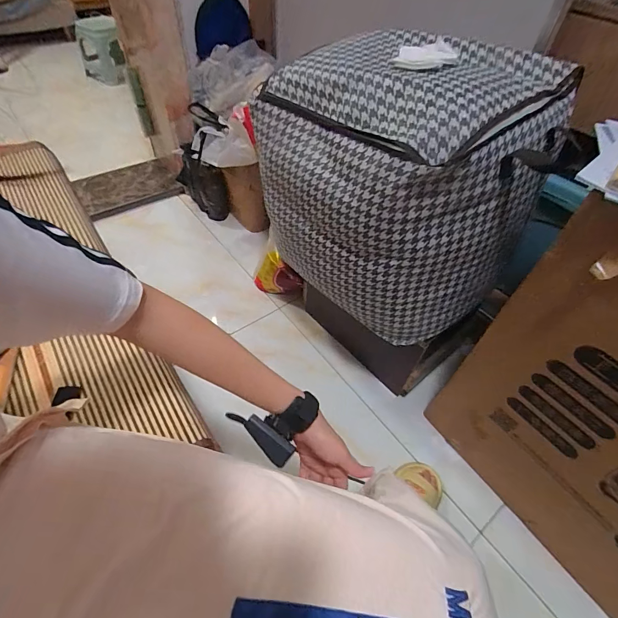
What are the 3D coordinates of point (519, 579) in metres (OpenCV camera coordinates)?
(0.465, 0.597, 0.783)

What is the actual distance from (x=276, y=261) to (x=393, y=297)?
55.8 centimetres

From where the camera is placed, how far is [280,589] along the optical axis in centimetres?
28.2

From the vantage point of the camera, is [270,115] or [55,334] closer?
[55,334]

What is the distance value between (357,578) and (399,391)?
0.748 m

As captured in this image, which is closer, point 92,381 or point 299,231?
point 92,381

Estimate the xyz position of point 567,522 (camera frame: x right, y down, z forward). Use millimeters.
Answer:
(522, 430, 717)

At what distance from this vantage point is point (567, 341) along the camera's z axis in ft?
1.839

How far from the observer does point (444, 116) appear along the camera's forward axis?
49.8 centimetres

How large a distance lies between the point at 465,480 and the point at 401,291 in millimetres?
552

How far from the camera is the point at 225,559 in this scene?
0.908 ft

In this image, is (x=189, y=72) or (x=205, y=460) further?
(x=189, y=72)

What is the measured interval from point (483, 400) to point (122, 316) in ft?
2.393

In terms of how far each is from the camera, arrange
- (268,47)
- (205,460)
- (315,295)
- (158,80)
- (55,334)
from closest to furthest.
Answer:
(55,334), (205,460), (315,295), (158,80), (268,47)

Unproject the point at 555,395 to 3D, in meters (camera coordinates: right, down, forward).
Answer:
(0.431, 0.152, 0.622)

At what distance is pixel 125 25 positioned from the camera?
1.292 meters

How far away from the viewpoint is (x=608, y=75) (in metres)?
0.742

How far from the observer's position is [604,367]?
1.750 feet

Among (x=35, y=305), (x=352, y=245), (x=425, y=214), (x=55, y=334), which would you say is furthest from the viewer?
(x=352, y=245)

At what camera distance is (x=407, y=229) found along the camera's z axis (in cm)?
57.0

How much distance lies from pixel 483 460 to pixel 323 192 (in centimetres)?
72.3

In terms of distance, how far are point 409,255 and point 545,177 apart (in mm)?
289

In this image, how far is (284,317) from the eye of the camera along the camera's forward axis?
3.888 feet
